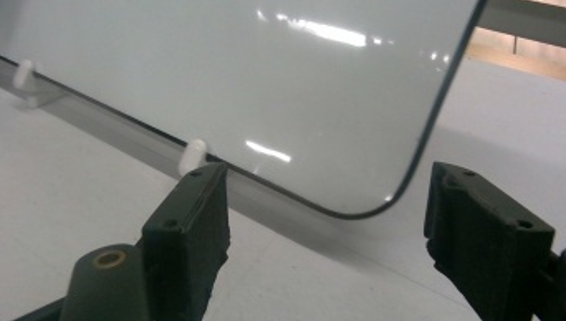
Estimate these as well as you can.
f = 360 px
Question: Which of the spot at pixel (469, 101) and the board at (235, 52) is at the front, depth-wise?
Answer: board at (235, 52)

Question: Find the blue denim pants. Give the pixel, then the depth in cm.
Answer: Not visible.

